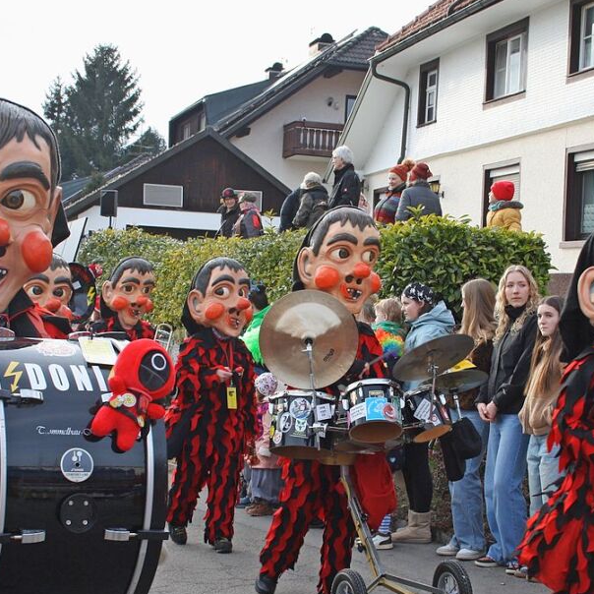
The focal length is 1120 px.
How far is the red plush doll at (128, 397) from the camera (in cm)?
295.5
